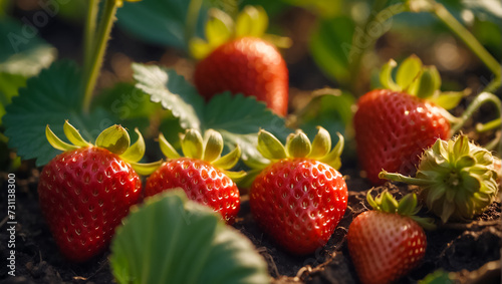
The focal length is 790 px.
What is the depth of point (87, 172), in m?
0.241
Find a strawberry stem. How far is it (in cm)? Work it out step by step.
Pixel: (403, 179)
Opposite edges: (379, 174), (430, 183)
Size in pixels = √((430 − 379)² + (183 − 174)²) = 52 px
Actual size ≈ 1.6 cm
Depth = focal length × actual size ÷ size in pixels = 790 × 1.6 ÷ 52 = 24.3 cm
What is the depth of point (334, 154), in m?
0.254
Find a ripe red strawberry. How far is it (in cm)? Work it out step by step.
Pixel: (87, 191)
Opposite edges: (70, 259), (105, 129)
Size in pixels = √((105 − 70)² + (259 − 129)²) = 135 px
Actual size ≈ 4.1 cm
Depth = focal length × actual size ÷ size in pixels = 790 × 4.1 ÷ 135 = 24.0 cm
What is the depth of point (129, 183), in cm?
24.7
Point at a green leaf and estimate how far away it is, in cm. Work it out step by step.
Pixel: (242, 121)
Opposite edges: (205, 108), (285, 136)
Size in pixels = √((285 − 205)² + (136 − 108)²) = 85 px
Actual size ≈ 3.0 cm
Depth = focal length × actual size ÷ size in pixels = 790 × 3.0 ÷ 85 = 27.9 cm
